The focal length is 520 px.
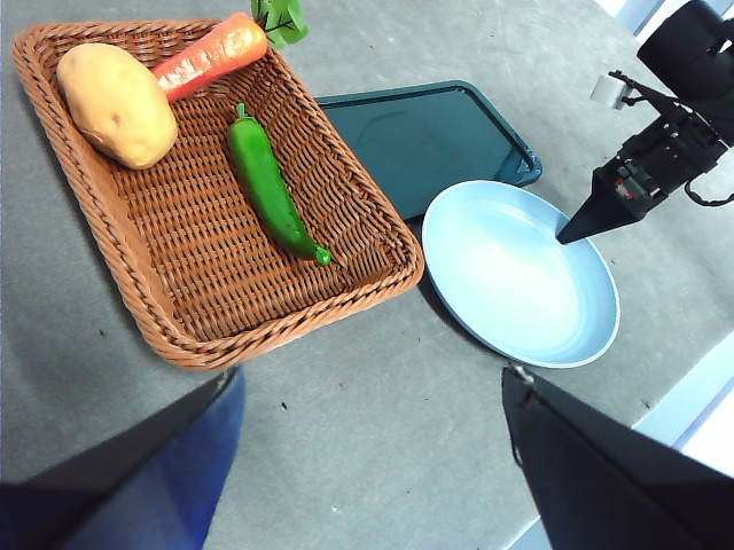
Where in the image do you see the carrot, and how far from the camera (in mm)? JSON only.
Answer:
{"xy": [211, 55], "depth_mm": 410}

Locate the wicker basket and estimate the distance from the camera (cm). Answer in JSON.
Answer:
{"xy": [137, 288], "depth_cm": 28.7}

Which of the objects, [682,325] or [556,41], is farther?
[556,41]

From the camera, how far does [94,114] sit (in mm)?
346

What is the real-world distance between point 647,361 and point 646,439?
454mm

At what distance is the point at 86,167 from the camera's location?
31.6cm

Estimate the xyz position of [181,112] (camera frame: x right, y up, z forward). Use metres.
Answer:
(-0.163, 0.137, 0.440)

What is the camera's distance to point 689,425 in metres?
0.471

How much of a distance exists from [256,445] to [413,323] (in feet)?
0.508

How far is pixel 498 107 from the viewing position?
0.649 meters

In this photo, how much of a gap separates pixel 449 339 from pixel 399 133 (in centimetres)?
23.8

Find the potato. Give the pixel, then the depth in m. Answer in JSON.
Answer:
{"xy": [114, 101], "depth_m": 0.346}

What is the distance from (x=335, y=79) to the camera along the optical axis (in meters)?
0.560

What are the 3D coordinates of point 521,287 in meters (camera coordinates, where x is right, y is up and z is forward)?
(0.135, -0.010, 0.482)

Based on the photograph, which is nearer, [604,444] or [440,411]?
[604,444]

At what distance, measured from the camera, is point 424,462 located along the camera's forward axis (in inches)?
14.07

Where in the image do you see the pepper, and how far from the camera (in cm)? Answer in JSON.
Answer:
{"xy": [273, 186], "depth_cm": 39.3}

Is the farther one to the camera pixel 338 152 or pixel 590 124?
pixel 590 124

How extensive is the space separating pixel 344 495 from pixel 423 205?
27.4cm

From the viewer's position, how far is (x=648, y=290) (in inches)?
21.73

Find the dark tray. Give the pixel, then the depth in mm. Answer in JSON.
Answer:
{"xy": [430, 138], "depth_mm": 560}

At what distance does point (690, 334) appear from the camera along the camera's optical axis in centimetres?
53.6
